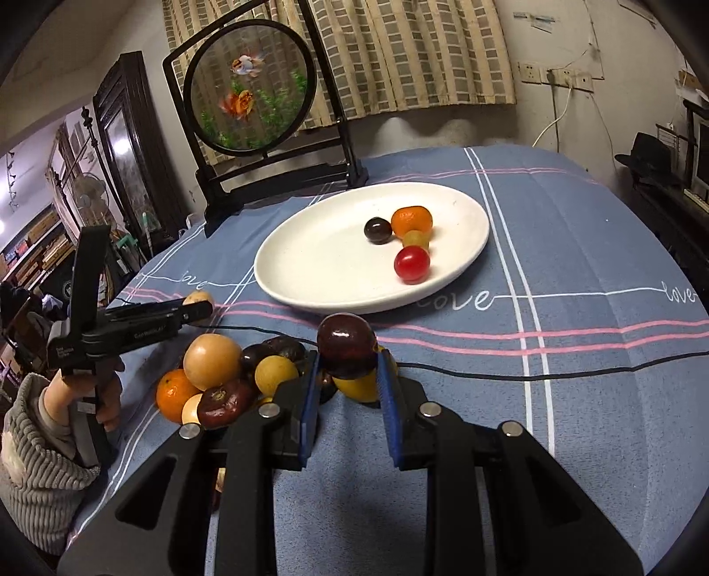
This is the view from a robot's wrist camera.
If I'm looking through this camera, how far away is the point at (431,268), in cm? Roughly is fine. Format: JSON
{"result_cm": 25}

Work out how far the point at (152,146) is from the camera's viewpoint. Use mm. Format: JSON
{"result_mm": 1130}

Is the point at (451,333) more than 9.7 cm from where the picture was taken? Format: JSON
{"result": true}

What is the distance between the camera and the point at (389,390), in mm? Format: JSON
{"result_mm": 87}

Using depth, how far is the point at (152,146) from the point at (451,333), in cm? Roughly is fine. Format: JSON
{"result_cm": 180}

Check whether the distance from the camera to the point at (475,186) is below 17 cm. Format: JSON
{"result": false}

